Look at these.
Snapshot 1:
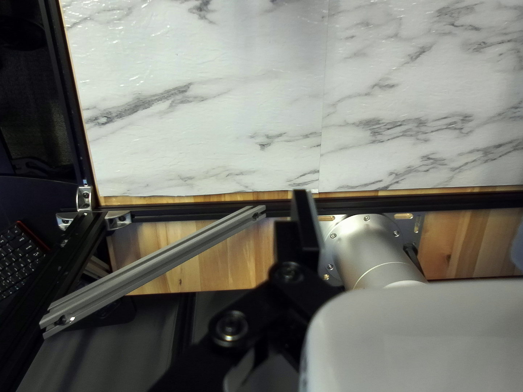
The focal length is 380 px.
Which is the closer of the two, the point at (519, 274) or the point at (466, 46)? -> the point at (466, 46)
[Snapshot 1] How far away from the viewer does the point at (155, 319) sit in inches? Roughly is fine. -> about 40 in
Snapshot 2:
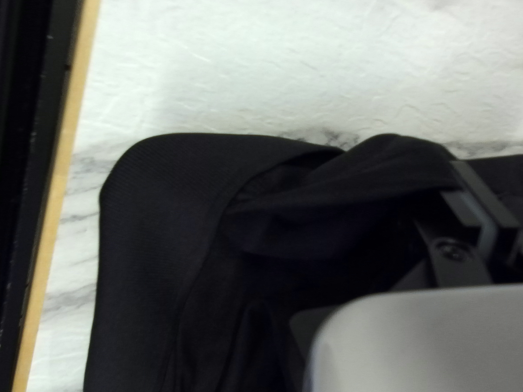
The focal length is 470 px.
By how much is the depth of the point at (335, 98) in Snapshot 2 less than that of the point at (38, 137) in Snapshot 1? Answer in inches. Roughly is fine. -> 45 in
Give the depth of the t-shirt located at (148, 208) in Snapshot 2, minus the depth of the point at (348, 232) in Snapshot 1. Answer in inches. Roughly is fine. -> -15 in
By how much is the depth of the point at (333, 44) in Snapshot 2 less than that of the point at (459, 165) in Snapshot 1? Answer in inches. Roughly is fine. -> 14 in
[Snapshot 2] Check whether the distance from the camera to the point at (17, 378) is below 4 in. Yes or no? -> no
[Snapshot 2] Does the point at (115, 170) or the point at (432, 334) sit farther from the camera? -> the point at (115, 170)
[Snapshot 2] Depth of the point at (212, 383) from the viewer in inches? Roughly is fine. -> about 9 in
